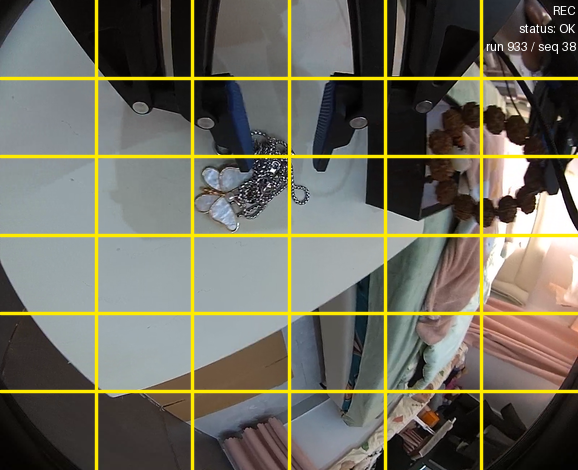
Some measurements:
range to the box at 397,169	163 mm
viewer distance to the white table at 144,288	117 mm
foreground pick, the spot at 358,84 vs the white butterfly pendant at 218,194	the spot at 358,84
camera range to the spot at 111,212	97 mm
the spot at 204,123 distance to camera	75 mm
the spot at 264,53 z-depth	116 mm
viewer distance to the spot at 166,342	133 mm
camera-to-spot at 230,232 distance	142 mm
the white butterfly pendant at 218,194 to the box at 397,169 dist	138 mm
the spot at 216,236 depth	137 mm
